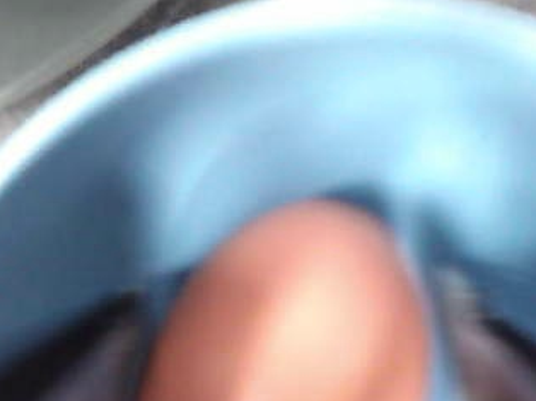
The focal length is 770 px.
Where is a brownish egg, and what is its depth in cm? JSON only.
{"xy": [285, 367], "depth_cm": 10.4}
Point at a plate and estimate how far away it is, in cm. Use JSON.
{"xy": [507, 180], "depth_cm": 12.1}
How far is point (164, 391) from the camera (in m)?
0.11
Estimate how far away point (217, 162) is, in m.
0.12
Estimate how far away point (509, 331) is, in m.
0.11
